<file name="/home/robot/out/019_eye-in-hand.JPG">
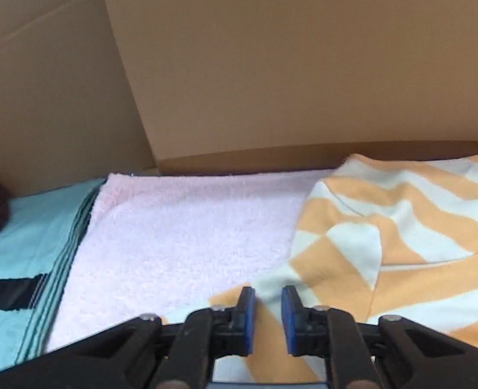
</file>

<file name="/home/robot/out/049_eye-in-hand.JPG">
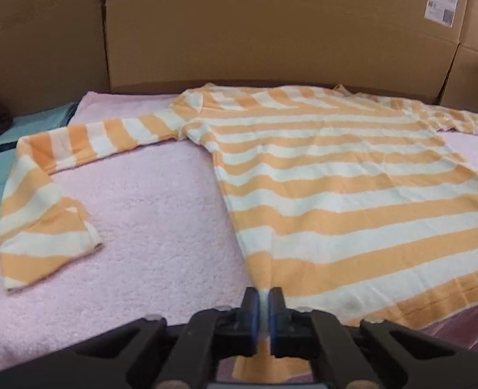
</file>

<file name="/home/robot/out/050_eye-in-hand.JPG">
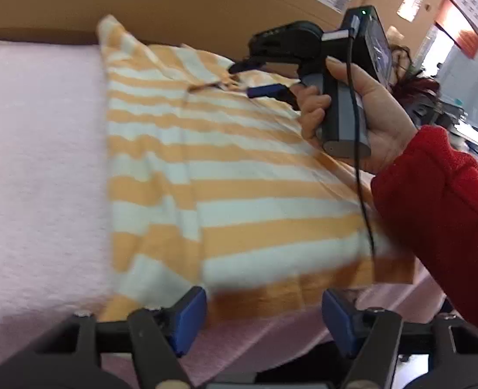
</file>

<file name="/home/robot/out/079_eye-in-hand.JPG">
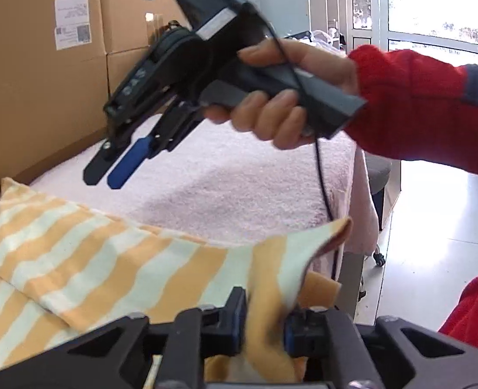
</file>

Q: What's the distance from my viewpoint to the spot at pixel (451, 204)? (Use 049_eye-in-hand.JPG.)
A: 240 mm
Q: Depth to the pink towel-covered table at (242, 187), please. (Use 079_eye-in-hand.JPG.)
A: 320 mm
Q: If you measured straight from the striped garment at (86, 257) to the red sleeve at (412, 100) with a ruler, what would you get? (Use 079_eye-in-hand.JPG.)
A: 286 mm
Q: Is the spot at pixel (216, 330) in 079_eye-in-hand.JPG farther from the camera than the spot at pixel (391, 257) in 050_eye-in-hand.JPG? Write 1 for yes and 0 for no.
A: 0
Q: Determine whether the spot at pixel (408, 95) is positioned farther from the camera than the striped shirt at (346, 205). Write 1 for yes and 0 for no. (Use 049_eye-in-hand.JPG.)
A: 1
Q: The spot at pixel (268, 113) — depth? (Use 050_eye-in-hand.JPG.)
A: 405 mm
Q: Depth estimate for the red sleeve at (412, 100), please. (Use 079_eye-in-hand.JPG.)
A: 232 mm
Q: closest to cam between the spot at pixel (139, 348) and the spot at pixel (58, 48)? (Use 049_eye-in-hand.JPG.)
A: The spot at pixel (139, 348)
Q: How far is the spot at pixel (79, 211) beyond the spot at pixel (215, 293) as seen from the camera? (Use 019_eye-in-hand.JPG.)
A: 88 mm
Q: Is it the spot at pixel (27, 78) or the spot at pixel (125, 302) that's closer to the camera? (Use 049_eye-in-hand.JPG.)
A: The spot at pixel (125, 302)
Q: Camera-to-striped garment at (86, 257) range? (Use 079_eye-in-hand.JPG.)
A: 225 mm
